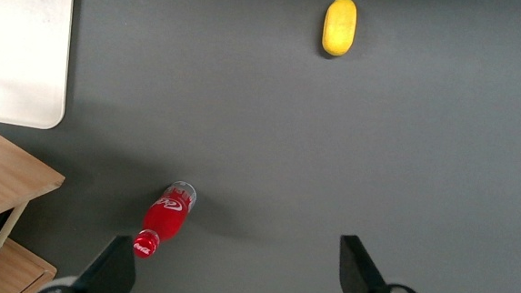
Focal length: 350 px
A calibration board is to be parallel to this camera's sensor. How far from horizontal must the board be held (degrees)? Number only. 11
